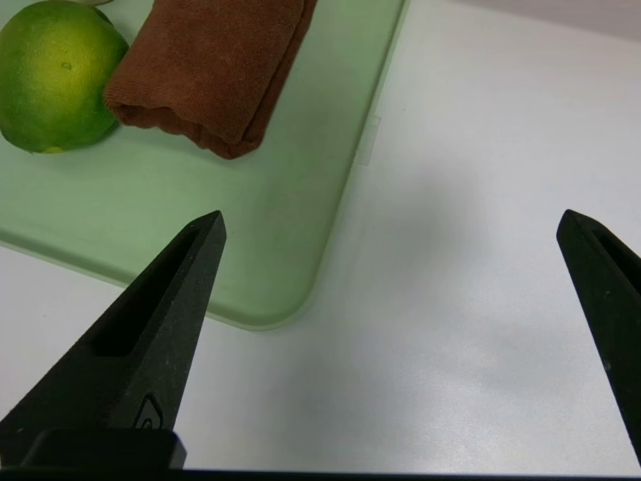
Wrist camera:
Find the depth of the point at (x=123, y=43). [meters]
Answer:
Approximately 0.252 m.
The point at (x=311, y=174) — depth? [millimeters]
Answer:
Approximately 259 mm.
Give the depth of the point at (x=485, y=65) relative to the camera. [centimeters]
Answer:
Approximately 25.5 cm.
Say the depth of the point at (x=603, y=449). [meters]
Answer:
Approximately 0.215 m.
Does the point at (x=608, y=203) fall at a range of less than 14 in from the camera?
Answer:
Yes.
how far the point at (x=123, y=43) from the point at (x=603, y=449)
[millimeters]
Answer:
Approximately 343 mm.
